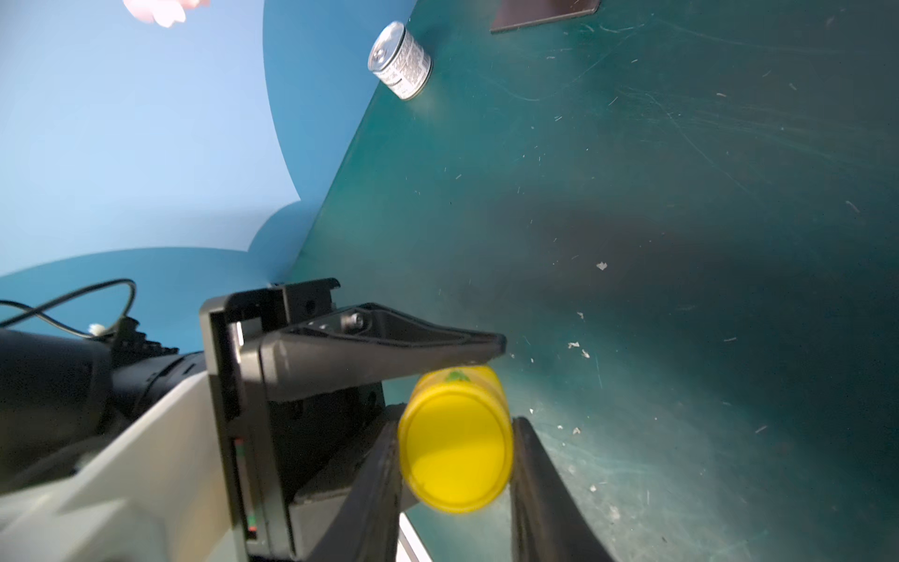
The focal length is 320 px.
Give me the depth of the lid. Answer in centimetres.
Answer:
8.2
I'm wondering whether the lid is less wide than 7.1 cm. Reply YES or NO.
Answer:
YES.
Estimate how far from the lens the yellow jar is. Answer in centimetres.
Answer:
8.5
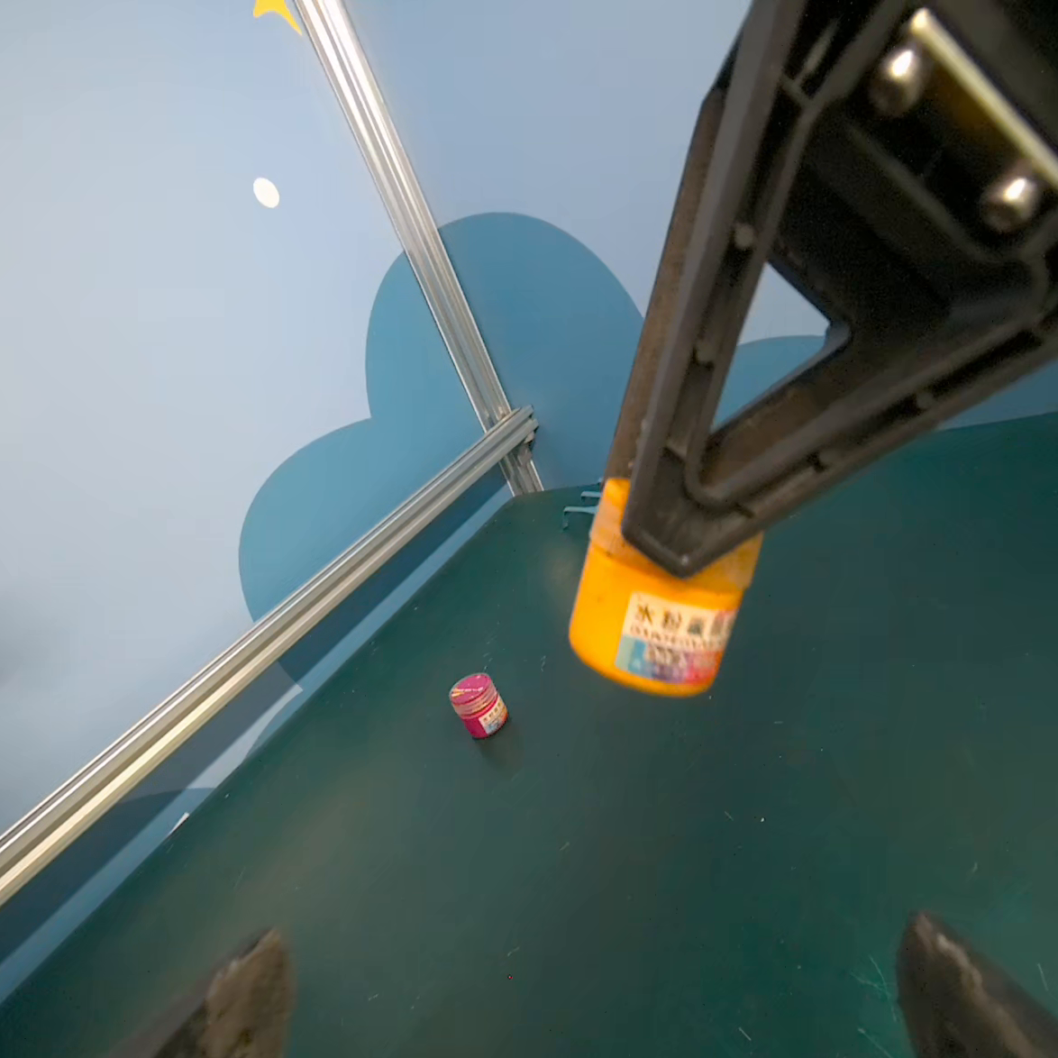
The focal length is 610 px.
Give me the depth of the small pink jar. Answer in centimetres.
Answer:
43.0
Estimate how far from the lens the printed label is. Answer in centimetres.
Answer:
9.6
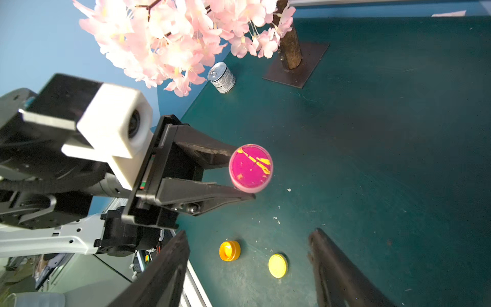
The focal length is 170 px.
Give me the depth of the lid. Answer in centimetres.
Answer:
13.2
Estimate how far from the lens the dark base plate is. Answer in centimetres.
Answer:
46.8
